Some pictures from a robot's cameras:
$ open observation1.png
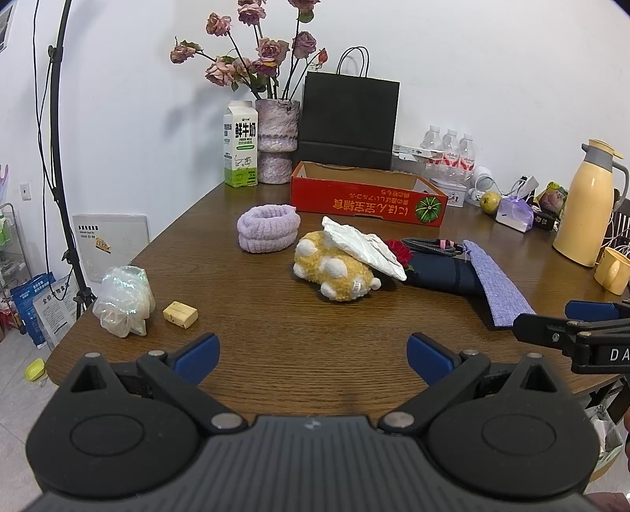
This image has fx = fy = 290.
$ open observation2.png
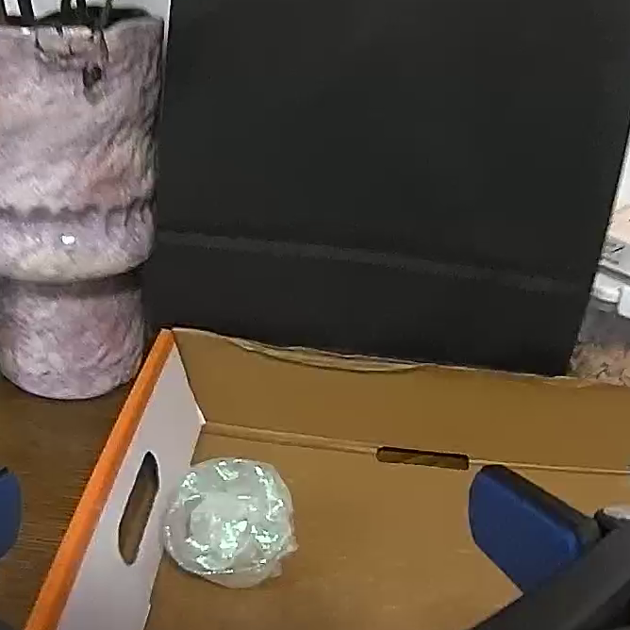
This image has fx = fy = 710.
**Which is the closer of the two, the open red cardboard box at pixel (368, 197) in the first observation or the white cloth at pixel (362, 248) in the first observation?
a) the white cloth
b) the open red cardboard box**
a)

